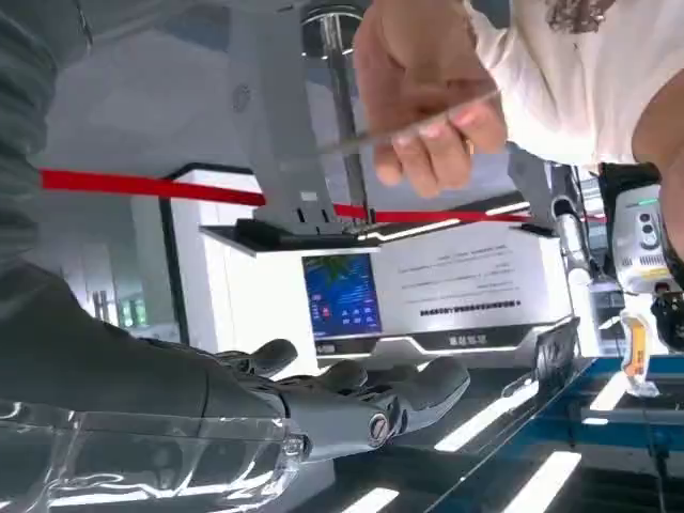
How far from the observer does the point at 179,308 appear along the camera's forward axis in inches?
143.17

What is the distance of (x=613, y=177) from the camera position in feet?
5.49

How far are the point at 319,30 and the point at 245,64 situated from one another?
67.5cm

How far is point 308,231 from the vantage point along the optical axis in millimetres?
1393

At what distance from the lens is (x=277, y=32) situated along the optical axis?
143.0 cm

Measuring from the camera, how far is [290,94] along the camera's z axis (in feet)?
4.78

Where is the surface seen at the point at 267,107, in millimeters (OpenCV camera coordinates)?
(-224, -453, 1410)

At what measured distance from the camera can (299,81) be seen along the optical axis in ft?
4.86

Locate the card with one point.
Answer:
(414, 129)

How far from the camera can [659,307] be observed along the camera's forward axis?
1675mm

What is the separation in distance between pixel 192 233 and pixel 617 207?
2.91m

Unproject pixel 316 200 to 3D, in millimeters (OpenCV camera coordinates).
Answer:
(-77, -175, 1449)

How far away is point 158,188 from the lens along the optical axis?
122.4 cm

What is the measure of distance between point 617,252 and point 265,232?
1.25m

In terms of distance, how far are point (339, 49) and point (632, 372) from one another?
5.498 ft
